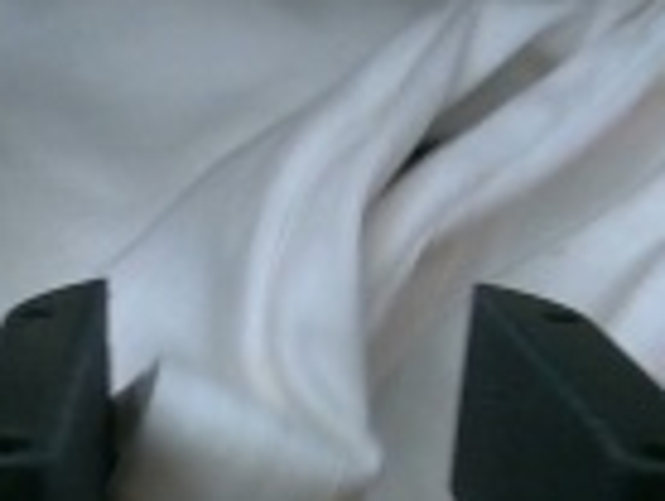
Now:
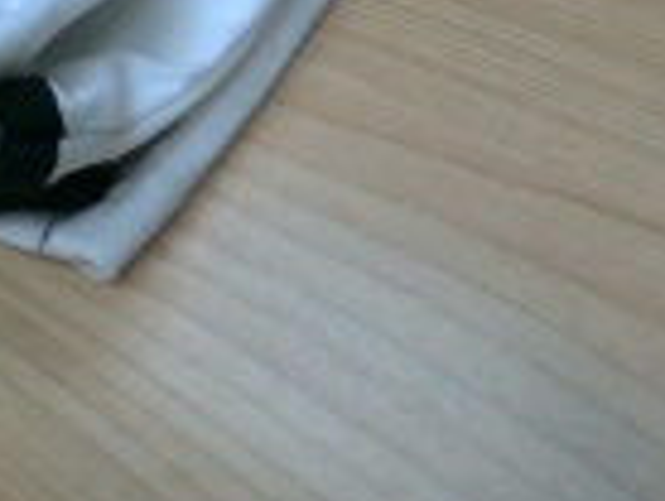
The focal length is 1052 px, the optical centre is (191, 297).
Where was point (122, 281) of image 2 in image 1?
out of view
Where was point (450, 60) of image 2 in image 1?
out of view
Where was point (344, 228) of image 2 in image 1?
out of view
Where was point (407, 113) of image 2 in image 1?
out of view
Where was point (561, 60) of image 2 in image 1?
out of view
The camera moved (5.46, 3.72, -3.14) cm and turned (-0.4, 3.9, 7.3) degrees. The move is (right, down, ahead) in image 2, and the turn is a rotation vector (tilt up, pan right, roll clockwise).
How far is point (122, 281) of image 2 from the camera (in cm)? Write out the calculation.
In image 1: out of view, so can't triangulate
Estimated depth ≈ 16.5 cm
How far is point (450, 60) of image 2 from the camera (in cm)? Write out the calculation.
In image 1: out of view, so can't triangulate
Estimated depth ≈ 18.3 cm
